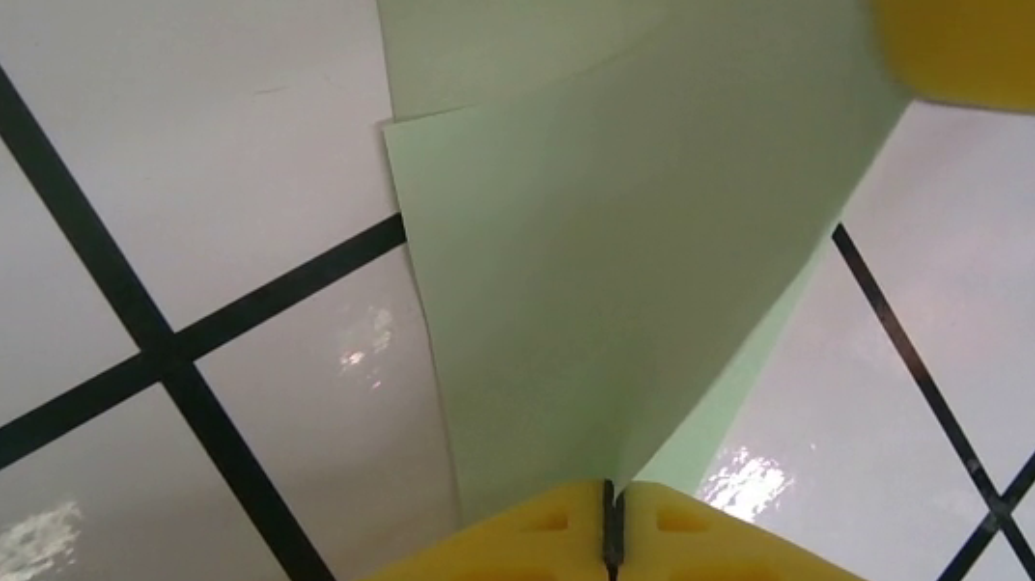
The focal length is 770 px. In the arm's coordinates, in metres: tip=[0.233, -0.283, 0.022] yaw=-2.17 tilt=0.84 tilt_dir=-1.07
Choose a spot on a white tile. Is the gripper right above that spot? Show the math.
White tile: at (184, 22)
Going straight down, the gripper lands at: (566, 513)
Offset right in the image ≈ -0.055 m
Offset up in the image ≈ 0.061 m
Image right, in the arm's axes = (cos(yaw), sin(yaw)) = (cos(-2.17), sin(-2.17)) = (-0.564, -0.826)
Image up, in the arm's axes = (-sin(yaw), cos(yaw)) = (0.826, -0.564)
Move = offset right × image right + offset up × image up = -0.055 × (-0.564, -0.826) + 0.061 × (0.826, -0.564) = (0.081, 0.011) m
New position = tip + move = (0.233, -0.283) + (0.081, 0.011) = (0.314, -0.272) m
Length of the move = √(0.081² + 0.011²) = 0.082 m
Lined up (within 0.02 m)? 0.082 ≥ 0.02, so no
